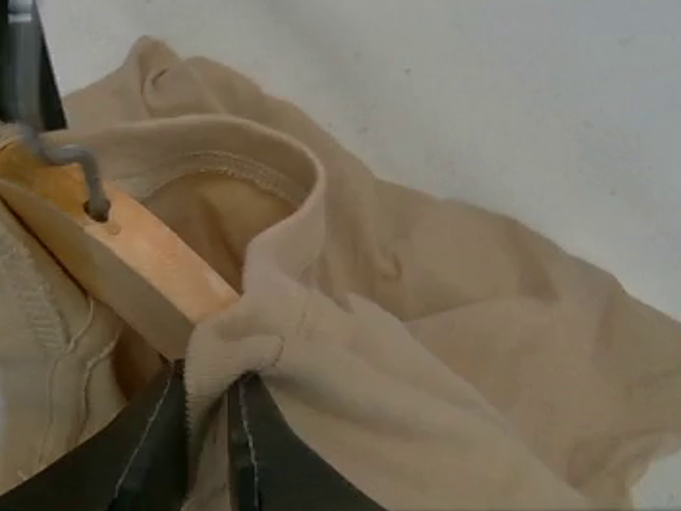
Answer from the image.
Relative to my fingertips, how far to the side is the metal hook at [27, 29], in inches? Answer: left 1.5
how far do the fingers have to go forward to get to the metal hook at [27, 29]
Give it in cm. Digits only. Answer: 5.8
